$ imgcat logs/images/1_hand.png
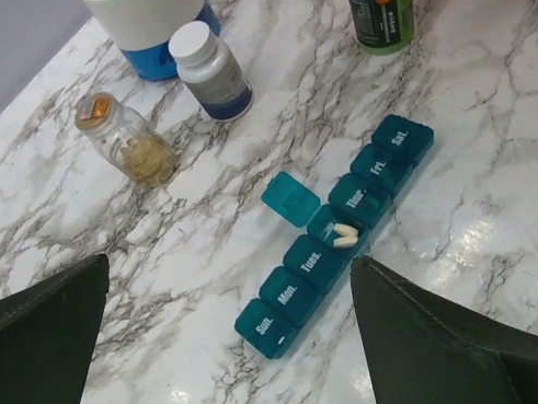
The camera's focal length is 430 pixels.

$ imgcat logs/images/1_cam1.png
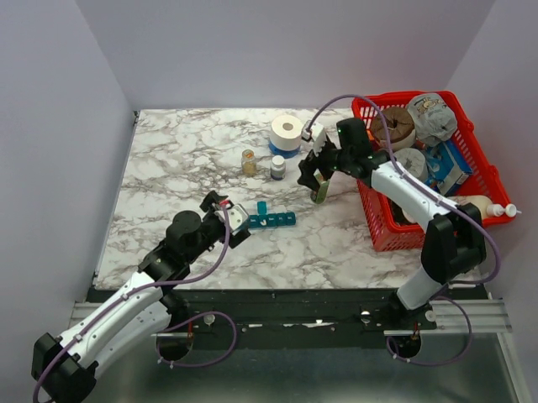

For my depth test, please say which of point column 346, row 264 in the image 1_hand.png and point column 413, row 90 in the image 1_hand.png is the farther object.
point column 413, row 90 in the image 1_hand.png
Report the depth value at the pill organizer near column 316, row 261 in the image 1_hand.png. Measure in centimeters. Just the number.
30.3
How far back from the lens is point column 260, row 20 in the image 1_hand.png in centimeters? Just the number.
46.7
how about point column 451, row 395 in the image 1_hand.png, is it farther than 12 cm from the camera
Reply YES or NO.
NO
